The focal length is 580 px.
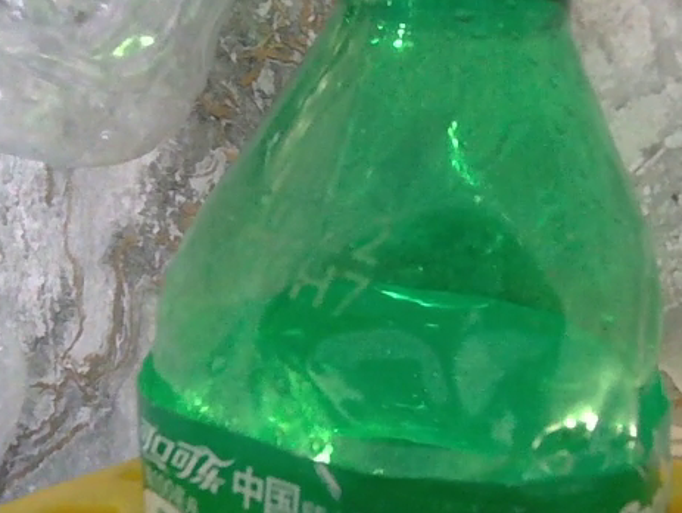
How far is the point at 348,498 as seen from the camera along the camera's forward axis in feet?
0.161

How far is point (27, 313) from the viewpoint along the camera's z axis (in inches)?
6.11

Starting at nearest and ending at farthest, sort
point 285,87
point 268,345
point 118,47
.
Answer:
point 268,345 < point 285,87 < point 118,47

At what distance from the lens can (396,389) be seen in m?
0.054

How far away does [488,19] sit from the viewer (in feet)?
0.251

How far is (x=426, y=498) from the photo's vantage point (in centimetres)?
4.8

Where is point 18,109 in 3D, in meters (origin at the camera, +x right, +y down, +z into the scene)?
(-0.079, -0.036, 0.146)

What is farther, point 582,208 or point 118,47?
point 118,47

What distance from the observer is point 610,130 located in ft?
0.278

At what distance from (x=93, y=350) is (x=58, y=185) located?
0.041m

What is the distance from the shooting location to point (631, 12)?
0.081m

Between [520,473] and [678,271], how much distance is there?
5.2cm

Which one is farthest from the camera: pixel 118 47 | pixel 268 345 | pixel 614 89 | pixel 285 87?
pixel 118 47

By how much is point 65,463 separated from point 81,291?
4.9 centimetres

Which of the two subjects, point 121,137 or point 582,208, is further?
point 121,137

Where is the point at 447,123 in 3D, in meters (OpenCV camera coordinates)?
(0.014, -0.018, 0.075)

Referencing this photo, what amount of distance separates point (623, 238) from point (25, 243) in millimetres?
141

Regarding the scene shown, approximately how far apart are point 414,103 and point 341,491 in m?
0.050

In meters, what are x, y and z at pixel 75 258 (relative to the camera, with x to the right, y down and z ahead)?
(-0.064, 0.001, 0.144)

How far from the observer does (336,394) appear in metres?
0.054

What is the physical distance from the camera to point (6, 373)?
0.163 metres

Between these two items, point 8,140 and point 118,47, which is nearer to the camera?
point 118,47
